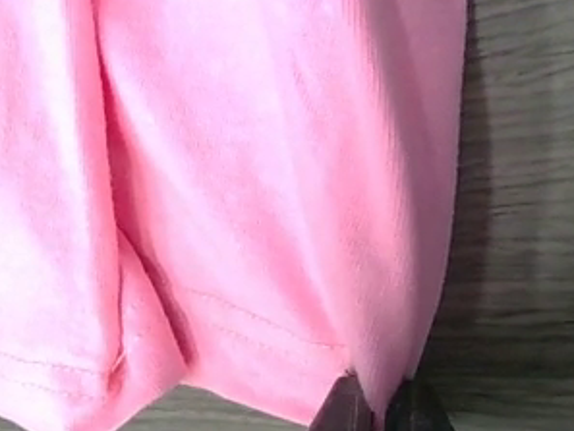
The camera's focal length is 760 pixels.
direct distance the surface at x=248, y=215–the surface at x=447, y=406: 5.3 cm
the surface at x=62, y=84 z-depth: 16.3 cm
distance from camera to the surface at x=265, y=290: 14.9 cm
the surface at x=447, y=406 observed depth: 14.2 cm
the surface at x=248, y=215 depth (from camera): 14.7 cm
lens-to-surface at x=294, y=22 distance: 12.4 cm
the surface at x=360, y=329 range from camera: 12.9 cm
